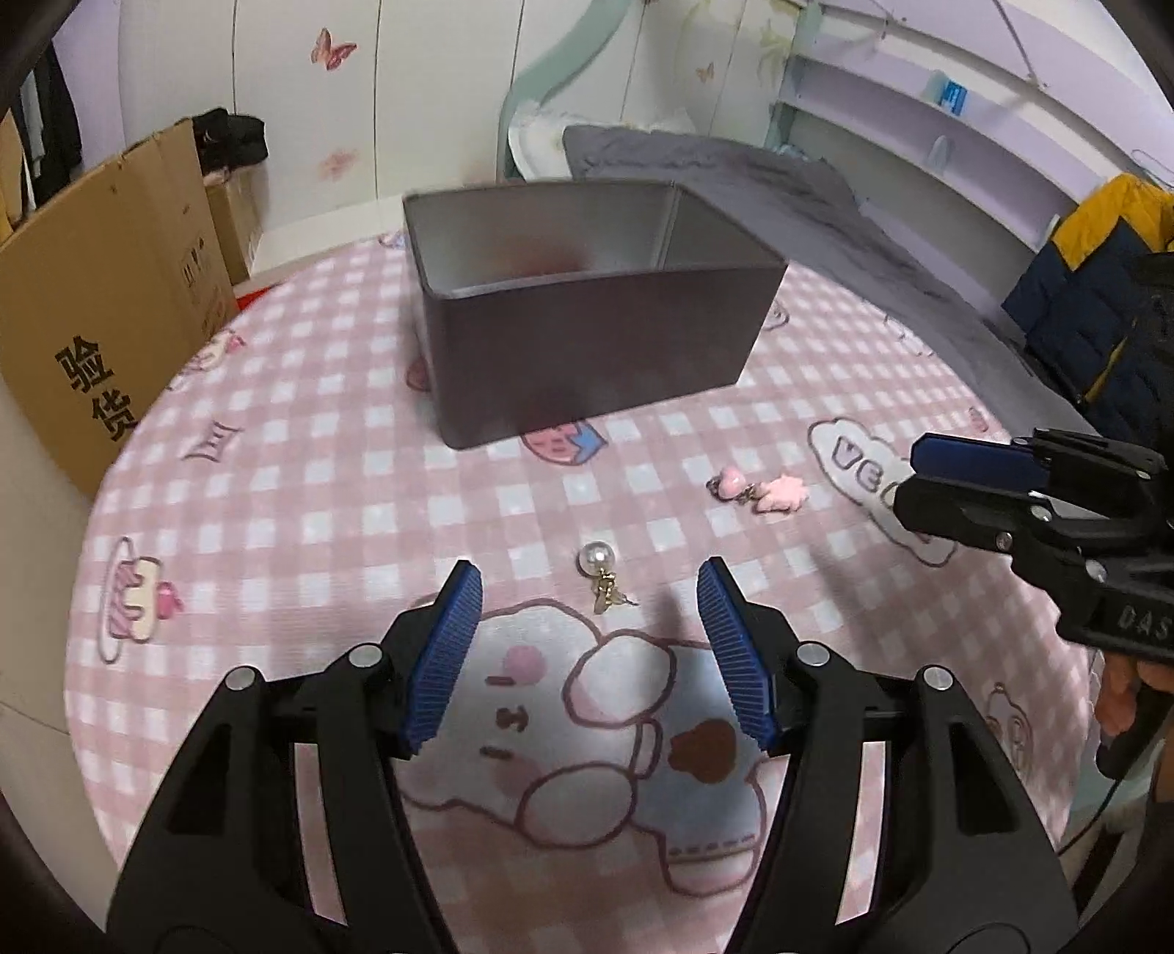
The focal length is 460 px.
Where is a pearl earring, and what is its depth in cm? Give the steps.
Position in the image: (596, 560)
Endpoints: (589, 543), (613, 606)
Size in the image = √((613 − 589)² + (606 − 543)²) = 67 px
Actual size ≈ 2.1 cm
Depth = focal length × actual size / size in the image = 460 × 2.1 / 67 = 14.4 cm
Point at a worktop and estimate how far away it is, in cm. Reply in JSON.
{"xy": [294, 514], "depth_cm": 13.5}
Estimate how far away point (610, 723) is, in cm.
11.1
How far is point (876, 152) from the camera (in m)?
1.147
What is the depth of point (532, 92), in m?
1.001
